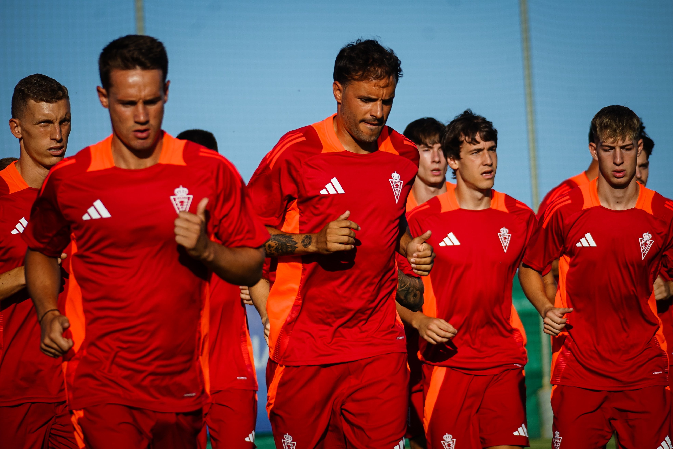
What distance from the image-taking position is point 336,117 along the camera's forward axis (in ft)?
30.2

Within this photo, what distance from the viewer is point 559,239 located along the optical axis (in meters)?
10.6

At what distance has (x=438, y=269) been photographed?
1076 cm

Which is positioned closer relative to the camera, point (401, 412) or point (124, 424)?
point (124, 424)

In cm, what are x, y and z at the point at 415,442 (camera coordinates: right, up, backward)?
(72, -197, -1277)

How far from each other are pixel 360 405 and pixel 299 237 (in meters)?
1.10

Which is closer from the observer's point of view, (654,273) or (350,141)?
(350,141)

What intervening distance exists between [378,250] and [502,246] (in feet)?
7.27

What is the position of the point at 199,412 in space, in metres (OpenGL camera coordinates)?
(-0.68, -0.94, -7.07)

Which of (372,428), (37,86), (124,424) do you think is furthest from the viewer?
(37,86)

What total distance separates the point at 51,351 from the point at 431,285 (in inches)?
191

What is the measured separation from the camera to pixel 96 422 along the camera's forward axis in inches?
257

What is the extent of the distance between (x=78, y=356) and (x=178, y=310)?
1.79 ft

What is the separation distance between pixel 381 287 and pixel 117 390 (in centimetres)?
262

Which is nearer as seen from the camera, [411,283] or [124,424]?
[124,424]

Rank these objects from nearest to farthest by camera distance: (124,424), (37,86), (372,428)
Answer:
1. (124,424)
2. (372,428)
3. (37,86)

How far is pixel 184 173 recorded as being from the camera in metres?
6.74

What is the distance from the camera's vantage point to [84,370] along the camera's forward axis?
6711 millimetres

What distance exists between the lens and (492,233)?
10719mm

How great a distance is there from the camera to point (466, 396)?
10430 millimetres

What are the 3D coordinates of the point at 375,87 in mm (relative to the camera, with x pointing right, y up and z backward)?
(243, 845, -8742)

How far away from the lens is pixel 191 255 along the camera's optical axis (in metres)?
6.11

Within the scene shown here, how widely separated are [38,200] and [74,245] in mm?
279
